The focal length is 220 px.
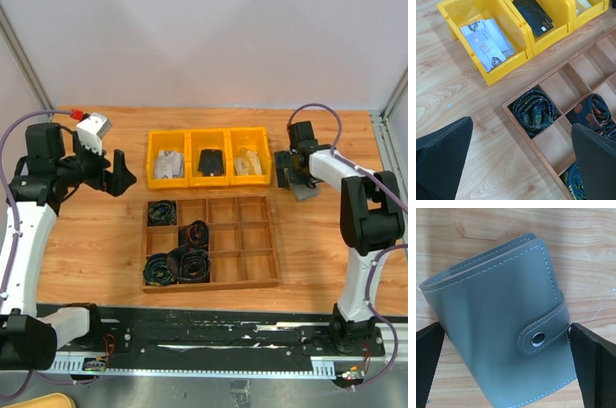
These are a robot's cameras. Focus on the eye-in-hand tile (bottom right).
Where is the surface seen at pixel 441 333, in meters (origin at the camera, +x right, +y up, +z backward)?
(-0.049, -0.017, -0.146)

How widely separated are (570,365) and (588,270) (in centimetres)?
6.9

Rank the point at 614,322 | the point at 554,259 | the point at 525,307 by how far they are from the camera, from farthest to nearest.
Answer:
the point at 614,322 → the point at 554,259 → the point at 525,307

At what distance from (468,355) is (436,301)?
0.039 metres

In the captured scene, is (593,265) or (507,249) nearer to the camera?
(507,249)

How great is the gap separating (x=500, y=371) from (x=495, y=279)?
0.200 ft

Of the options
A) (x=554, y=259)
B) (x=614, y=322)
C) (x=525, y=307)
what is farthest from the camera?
(x=614, y=322)

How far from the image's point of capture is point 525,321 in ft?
0.433

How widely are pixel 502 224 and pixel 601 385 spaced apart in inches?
4.10

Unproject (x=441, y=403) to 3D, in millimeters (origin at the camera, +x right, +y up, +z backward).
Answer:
(-60, -77, -179)

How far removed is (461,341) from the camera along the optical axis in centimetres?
13.4

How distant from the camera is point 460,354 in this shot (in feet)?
0.469

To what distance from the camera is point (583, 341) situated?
121mm

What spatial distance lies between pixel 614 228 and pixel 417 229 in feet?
0.421

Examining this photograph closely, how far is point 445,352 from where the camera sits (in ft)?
0.532

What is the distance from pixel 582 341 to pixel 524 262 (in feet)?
0.180

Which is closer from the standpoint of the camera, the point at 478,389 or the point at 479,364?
the point at 479,364

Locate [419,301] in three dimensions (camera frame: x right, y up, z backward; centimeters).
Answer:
(-6.3, 0.4, -14.5)

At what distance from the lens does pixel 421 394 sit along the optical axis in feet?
0.382

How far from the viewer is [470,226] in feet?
0.434

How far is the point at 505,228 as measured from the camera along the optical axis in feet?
0.447

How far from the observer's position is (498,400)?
155mm
